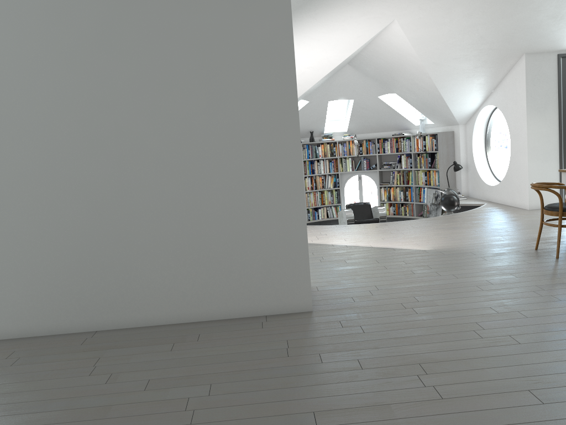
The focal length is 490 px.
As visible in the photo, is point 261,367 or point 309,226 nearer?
point 261,367

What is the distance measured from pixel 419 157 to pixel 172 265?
331 inches

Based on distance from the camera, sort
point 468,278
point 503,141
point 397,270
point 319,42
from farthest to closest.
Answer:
point 503,141
point 319,42
point 397,270
point 468,278

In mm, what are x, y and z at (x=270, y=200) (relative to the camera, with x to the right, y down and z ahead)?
(-98, 17, 3714)

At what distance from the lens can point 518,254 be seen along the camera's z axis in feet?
16.6

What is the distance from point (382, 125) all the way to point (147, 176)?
8.85 meters

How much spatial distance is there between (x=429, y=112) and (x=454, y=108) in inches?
40.6

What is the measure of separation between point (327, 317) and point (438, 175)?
757 centimetres

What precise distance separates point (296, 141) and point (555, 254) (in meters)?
3.13

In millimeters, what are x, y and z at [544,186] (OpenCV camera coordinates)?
(2573, -108, 4816)

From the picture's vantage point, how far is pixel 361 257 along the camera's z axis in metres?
5.49

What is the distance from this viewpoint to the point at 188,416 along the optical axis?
2.41 meters

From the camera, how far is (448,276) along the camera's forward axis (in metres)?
4.48

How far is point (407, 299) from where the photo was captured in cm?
392

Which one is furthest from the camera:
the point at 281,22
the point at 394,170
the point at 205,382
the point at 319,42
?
the point at 394,170

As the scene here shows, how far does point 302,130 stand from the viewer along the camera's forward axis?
11.7 metres

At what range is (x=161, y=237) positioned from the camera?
12.1ft

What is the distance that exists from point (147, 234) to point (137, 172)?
0.47 m

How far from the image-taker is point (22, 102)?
355 cm

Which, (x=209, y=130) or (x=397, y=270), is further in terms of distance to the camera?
(x=397, y=270)

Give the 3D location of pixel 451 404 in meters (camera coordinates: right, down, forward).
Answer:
(0.81, 0.99, 2.35)

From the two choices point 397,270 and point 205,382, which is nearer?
point 205,382

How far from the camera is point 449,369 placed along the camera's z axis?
8.86 feet
